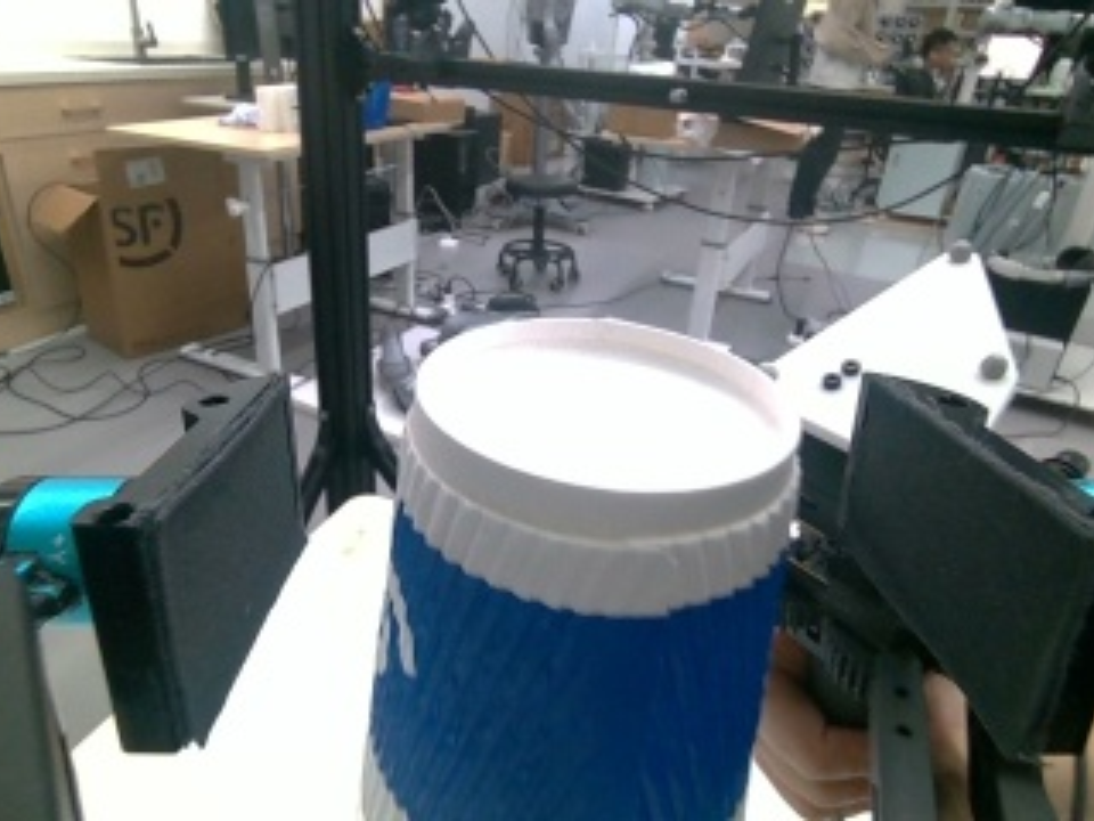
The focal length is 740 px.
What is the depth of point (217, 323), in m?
2.61
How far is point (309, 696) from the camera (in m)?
0.52
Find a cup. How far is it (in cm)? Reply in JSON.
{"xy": [599, 477], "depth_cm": 7.2}
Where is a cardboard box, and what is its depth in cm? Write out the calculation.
Location: (145, 234)
Opposite edges: (125, 147), (158, 346)
Apparent span = sqrt((158 - 125)**2 + (346 - 147)**2) = 202 px
Physical span ~ 63.7 cm
Distance from the camera = focal length * physical span / apparent span = 740 * 63.7 / 202 = 233.4 cm
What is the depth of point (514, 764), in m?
0.08
